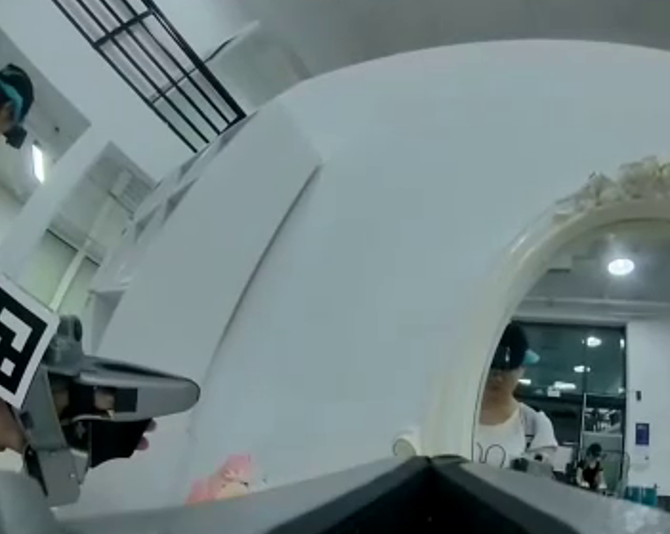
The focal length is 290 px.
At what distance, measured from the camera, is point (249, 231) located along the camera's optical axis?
80.0 centimetres

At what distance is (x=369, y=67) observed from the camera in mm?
1709

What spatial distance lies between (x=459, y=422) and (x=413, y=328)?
17.4cm

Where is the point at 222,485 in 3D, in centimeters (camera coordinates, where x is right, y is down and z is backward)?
(-12.8, 20.9, -24.8)

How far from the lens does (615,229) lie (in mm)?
280

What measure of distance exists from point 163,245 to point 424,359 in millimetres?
596

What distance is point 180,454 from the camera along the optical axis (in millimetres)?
585

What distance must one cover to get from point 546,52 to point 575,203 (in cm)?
91.8

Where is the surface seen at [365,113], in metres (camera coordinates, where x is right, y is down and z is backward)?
(0.094, -0.616, -1.119)

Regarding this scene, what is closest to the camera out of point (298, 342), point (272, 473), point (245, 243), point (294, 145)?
point (272, 473)

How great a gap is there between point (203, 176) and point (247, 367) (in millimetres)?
457

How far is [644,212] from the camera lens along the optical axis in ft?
0.825

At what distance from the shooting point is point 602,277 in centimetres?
28.1

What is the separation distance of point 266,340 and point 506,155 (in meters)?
0.638

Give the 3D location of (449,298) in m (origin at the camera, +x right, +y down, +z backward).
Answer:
(0.169, 0.045, -0.404)

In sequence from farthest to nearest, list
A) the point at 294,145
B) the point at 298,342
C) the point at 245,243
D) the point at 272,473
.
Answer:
the point at 294,145 → the point at 245,243 → the point at 298,342 → the point at 272,473

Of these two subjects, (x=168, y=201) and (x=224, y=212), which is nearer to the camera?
(x=224, y=212)

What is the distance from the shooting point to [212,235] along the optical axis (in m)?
0.726

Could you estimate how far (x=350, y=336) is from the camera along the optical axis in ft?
1.577

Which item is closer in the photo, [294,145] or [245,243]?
[245,243]

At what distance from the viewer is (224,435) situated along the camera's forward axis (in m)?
0.533

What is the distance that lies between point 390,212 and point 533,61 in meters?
0.806

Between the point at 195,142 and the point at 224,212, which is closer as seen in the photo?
the point at 224,212
